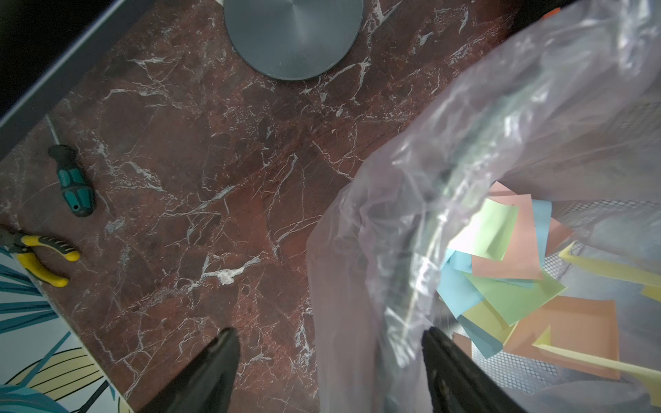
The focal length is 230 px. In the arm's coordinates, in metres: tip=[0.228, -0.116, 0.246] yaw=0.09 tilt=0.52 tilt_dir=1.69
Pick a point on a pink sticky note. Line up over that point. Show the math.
Pink sticky note: at (520, 264)
Going straight down, the gripper lands at: (333, 252)
Error right in the image ≈ 0.167 m
Error up in the image ≈ 0.005 m, ignoring height (the point only appears below the landing spot because of the viewpoint)
Image right, in the arm's axes = (cos(yaw), sin(yaw)) = (cos(0.09), sin(0.09)) = (0.996, 0.090)
Image up, in the arm's axes = (-sin(yaw), cos(yaw)) = (-0.090, 0.996)
Move = error right × image right + error up × image up = 0.167 × (0.996, 0.090) + 0.005 × (-0.090, 0.996) = (0.166, 0.020) m
Target = tip + move = (0.228, -0.116) + (0.166, 0.020) = (0.394, -0.096) m
Distance to move = √(0.166² + 0.020²) = 0.167 m
Lined up before moving (within 0.02 m)? 0.167 ≥ 0.02, so no
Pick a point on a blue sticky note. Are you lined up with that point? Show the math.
Blue sticky note: at (460, 294)
Going straight down, the gripper lands at: (333, 252)
Error right in the image ≈ 0.130 m
Error up in the image ≈ -0.029 m
Image right, in the arm's axes = (cos(yaw), sin(yaw)) = (cos(0.09), sin(0.09)) = (0.996, 0.090)
Image up, in the arm's axes = (-sin(yaw), cos(yaw)) = (-0.090, 0.996)
Move = error right × image right + error up × image up = 0.130 × (0.996, 0.090) + (-0.029) × (-0.090, 0.996) = (0.132, -0.017) m
Target = tip + move = (0.228, -0.116) + (0.132, -0.017) = (0.360, -0.133) m
Distance to move = √(0.132² + (-0.017)²) = 0.133 m
Lined up (within 0.02 m)? 0.133 ≥ 0.02, so no
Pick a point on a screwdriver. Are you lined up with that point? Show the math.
Screwdriver: at (76, 191)
Going straight down, the gripper lands at: (333, 252)
Error right in the image ≈ -0.354 m
Error up in the image ≈ 0.083 m
Image right, in the arm's axes = (cos(yaw), sin(yaw)) = (cos(0.09), sin(0.09)) = (0.996, 0.090)
Image up, in the arm's axes = (-sin(yaw), cos(yaw)) = (-0.090, 0.996)
Move = error right × image right + error up × image up = -0.354 × (0.996, 0.090) + 0.083 × (-0.090, 0.996) = (-0.360, 0.051) m
Target = tip + move = (0.228, -0.116) + (-0.360, 0.051) = (-0.132, -0.065) m
Distance to move = √((-0.360)² + 0.051²) = 0.364 m
Lined up (within 0.02 m)? 0.364 ≥ 0.02, so no
